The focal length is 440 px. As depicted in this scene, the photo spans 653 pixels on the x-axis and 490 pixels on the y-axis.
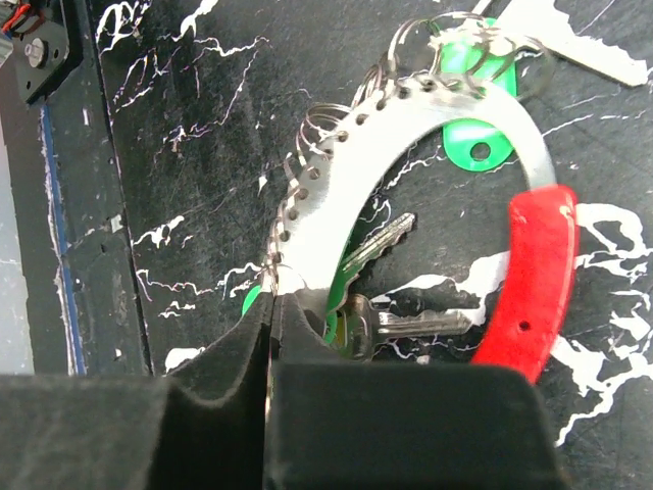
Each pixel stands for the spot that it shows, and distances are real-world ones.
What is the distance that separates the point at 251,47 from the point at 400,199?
101mm

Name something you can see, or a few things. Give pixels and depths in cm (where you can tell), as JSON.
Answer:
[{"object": "keys", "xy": [473, 144], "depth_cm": 14.4}, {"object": "plain silver key", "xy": [579, 47], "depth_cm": 13.2}, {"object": "band", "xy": [319, 229]}]

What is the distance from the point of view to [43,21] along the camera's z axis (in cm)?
29.0

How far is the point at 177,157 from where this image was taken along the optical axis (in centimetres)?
22.1

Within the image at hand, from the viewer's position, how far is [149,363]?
0.233 m

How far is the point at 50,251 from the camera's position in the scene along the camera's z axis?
0.283 m

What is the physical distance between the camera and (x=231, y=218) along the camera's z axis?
0.200m

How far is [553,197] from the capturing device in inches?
4.92

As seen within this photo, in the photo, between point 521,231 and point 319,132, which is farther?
point 319,132

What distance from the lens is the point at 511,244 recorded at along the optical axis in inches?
5.20

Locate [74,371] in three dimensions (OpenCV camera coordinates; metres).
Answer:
(-0.156, 0.078, 0.262)

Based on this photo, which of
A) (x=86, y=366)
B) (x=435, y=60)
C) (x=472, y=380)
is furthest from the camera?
(x=86, y=366)

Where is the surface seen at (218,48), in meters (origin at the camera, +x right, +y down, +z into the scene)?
(-0.051, -0.093, 0.208)

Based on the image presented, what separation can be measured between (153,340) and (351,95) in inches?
6.19

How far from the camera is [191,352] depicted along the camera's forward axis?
21.2cm

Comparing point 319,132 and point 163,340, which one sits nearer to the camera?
point 319,132

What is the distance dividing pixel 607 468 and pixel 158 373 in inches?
7.56
